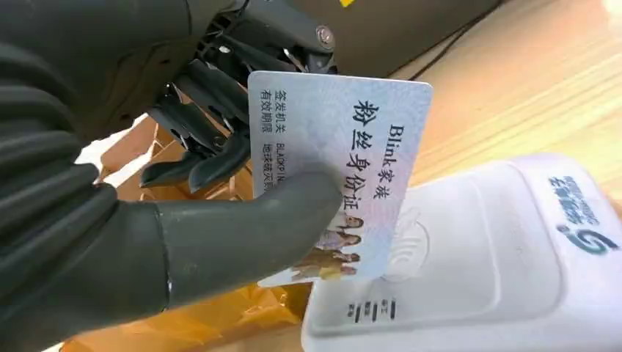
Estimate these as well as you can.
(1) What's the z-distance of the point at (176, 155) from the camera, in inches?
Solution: About 9.6 in.
